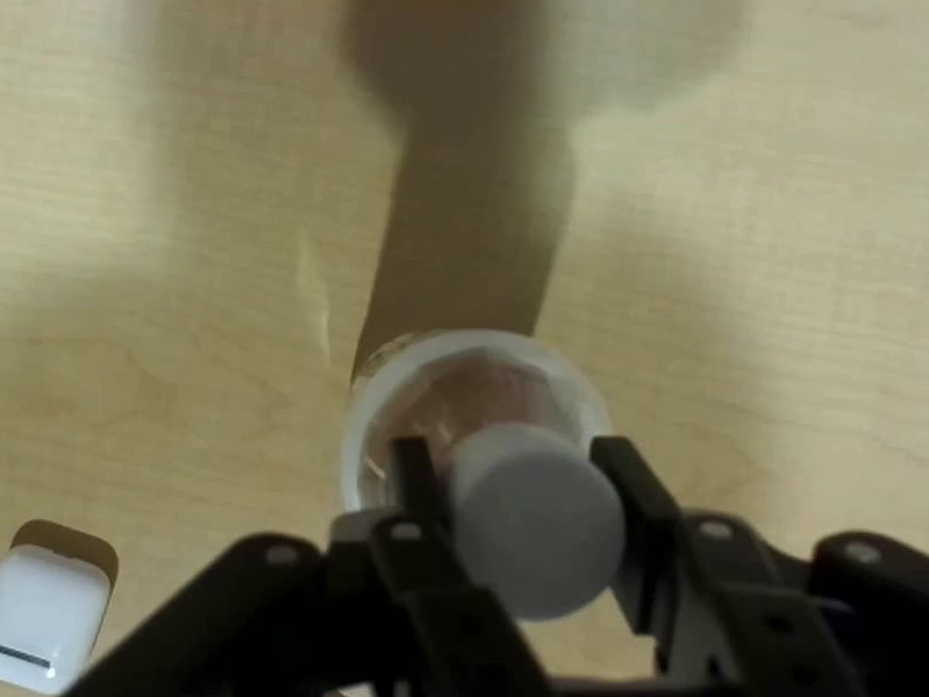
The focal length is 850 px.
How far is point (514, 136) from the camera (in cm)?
34.6
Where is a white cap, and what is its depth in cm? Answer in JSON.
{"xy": [535, 503], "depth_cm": 14.9}
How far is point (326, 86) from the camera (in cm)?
34.2
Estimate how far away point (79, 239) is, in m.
0.341
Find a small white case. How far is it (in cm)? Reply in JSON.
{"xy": [49, 594], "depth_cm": 32.8}
